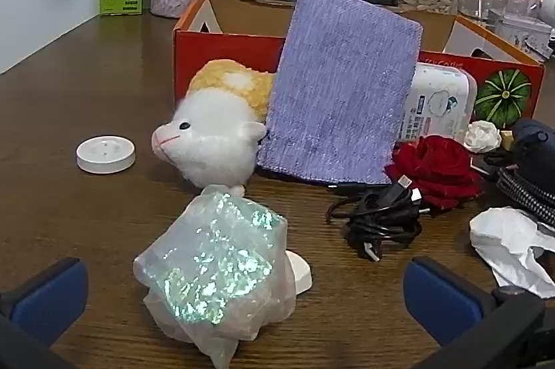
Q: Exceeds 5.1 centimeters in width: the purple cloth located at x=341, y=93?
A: Yes.
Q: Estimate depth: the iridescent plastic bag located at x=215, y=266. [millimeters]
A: About 176 millimeters from the camera.
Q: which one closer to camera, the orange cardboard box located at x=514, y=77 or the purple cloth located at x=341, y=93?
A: The purple cloth is nearer the lens.
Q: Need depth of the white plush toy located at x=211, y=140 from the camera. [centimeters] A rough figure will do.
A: 29 centimeters or so.
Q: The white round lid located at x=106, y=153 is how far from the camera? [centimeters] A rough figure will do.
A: Roughly 33 centimeters from the viewpoint.
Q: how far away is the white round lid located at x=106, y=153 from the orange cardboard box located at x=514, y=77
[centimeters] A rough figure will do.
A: Approximately 35 centimeters.
